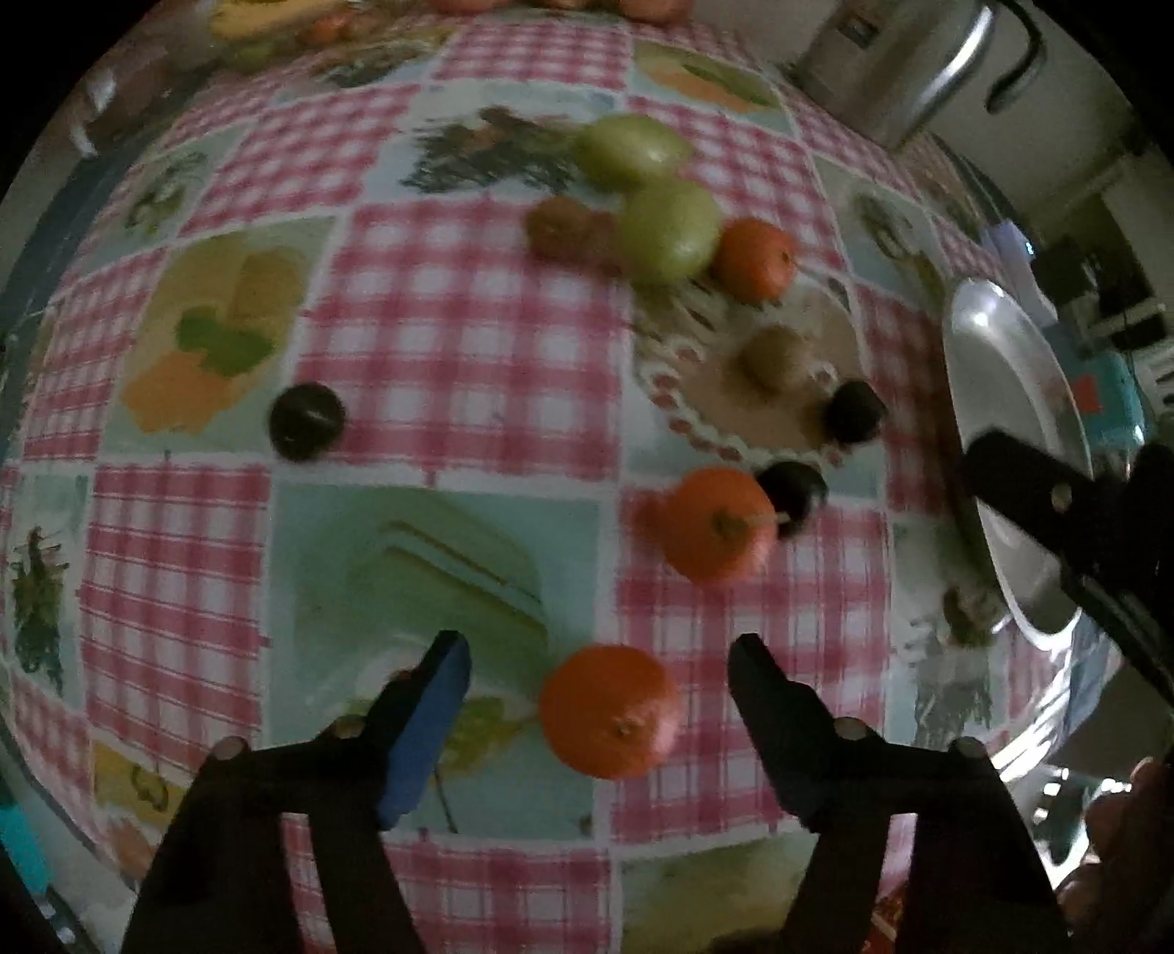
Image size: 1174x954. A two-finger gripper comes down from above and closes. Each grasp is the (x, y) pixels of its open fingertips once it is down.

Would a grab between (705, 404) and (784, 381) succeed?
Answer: No

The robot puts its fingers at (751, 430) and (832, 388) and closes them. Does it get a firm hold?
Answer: No

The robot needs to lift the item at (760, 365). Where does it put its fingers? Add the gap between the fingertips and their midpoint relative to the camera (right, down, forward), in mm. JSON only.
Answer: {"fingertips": [[706, 358], [819, 354]], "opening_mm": 57, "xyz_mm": [69, -65, 163]}

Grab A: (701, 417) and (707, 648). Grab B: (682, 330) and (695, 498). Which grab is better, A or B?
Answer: A

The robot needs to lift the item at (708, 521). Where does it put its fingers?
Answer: [[685, 444], [727, 612]]

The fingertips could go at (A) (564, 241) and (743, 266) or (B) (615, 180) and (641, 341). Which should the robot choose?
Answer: B

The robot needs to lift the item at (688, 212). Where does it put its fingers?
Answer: [[580, 238], [720, 295]]

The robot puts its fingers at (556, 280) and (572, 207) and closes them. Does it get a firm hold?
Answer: Yes

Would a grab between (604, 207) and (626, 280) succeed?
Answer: No

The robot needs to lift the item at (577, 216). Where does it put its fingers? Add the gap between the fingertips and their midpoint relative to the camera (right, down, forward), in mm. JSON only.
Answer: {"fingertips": [[544, 196], [566, 294]], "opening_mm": 56, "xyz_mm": [-16, -109, 154]}

